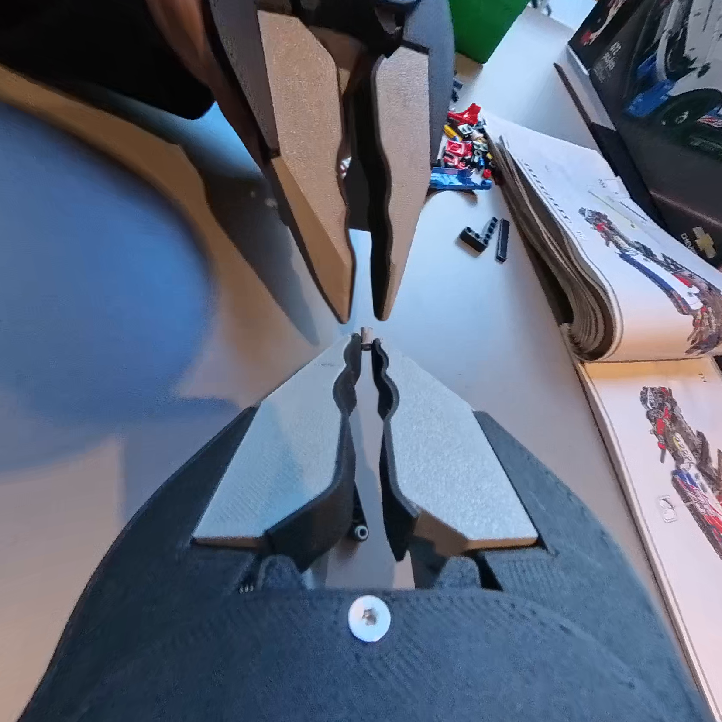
What's the range from the camera to point column 65, row 149 in centimeters? Number only. -> 19.2
Depth reading at point column 189, row 300 in centimeters? Number only. -> 18.1
Find the distance between point column 280, row 50 and point column 646, row 400. (Unit: centimeters) Number only. -> 31.9
checking depth order, point column 572, row 556 or point column 143, row 404 nearer the camera? -> point column 572, row 556
Estimate how far point column 146, row 41 lies from point column 143, row 404 in the physical scene. (Unit: centimeters) Number only. -> 17.2
Is the distance from the camera to point column 646, row 400 greater than the distance to point column 146, row 41? (yes/no) -> yes
Looking at this photo, what's the depth of point column 280, row 50 in centimeters? Number only. -> 12.1
